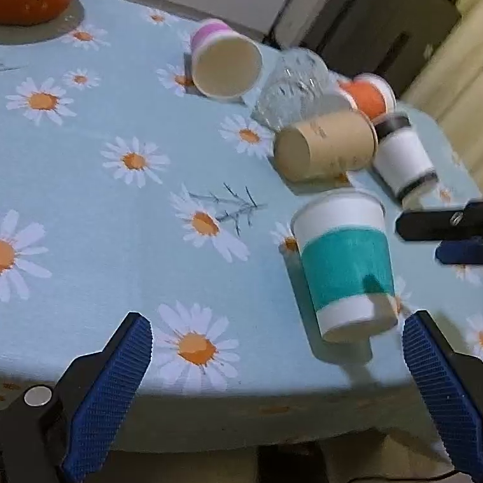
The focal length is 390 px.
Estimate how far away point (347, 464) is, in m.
0.633
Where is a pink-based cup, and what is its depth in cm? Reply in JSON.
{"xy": [226, 64], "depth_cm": 38.5}
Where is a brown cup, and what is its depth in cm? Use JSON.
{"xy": [333, 144], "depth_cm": 35.7}
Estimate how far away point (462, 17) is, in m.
1.188
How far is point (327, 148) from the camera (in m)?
0.352
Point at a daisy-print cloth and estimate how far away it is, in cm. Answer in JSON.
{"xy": [39, 184], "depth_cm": 23.6}
